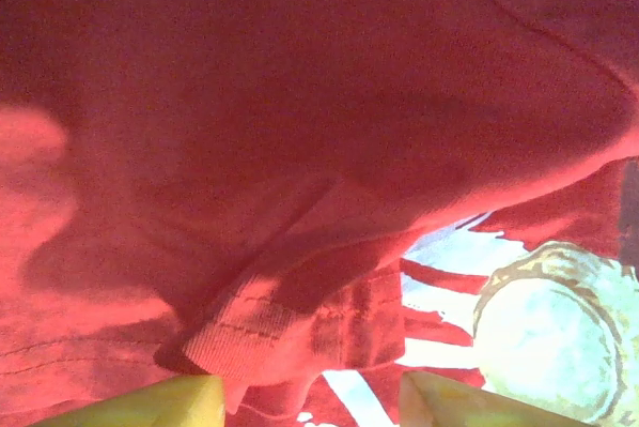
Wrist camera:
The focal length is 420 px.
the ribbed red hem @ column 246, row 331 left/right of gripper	left
